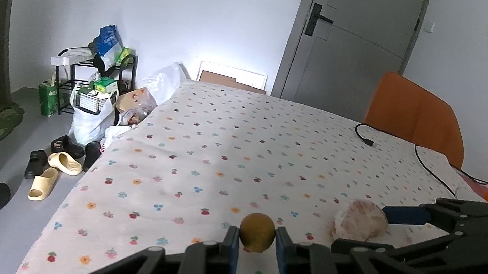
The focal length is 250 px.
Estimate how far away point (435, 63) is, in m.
1.207
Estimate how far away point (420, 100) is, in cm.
73.9
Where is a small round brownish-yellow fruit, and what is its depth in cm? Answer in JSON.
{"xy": [256, 230], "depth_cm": 14.2}
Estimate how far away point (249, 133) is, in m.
0.338
